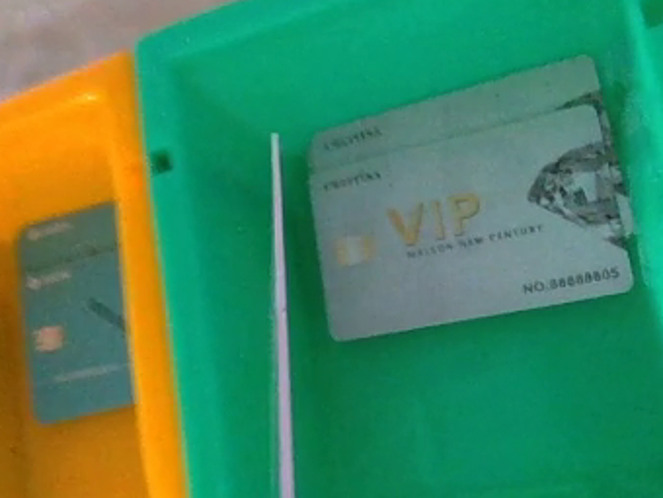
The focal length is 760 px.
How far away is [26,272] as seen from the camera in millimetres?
275

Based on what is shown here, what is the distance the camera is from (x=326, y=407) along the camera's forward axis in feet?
0.768

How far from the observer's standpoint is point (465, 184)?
22.7 cm

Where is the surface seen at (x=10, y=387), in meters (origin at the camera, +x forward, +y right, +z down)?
(0.268, -0.118, 0.051)

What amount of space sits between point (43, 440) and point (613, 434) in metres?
0.190

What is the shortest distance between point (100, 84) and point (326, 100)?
6.3cm

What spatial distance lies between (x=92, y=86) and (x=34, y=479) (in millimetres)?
149

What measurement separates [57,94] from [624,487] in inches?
7.33

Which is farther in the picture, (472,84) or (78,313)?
(78,313)

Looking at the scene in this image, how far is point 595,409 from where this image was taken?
214 mm

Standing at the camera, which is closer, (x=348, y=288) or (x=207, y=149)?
(x=207, y=149)

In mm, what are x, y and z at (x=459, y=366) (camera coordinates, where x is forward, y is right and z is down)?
(226, 37, 35)

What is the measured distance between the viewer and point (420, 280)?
22.7 cm

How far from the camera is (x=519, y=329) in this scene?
223 mm

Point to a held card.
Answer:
(285, 452)

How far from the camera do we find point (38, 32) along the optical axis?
31.0 centimetres

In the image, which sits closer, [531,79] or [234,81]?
[234,81]

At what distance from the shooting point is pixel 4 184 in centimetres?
23.7
